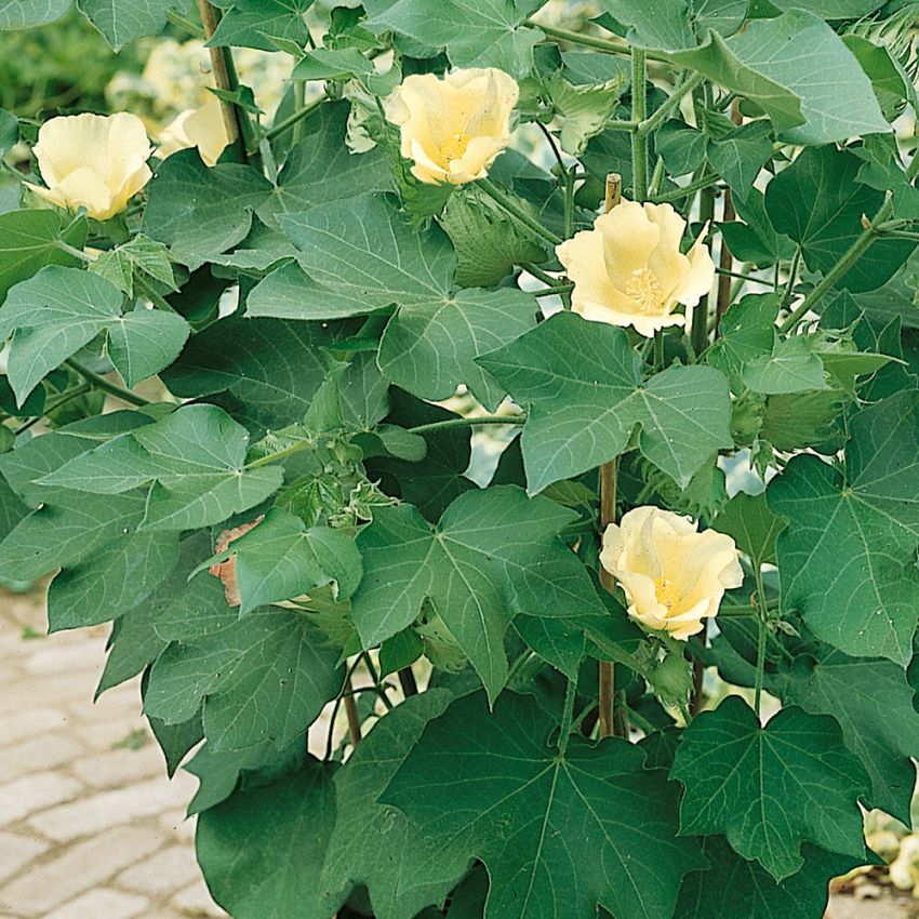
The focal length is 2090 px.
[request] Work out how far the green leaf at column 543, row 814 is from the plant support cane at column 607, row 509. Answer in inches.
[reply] 7.3
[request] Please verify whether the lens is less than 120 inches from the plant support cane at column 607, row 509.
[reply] Yes
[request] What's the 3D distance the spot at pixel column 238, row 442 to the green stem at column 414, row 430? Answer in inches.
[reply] 6.5
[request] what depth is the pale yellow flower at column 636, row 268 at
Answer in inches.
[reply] 43.6
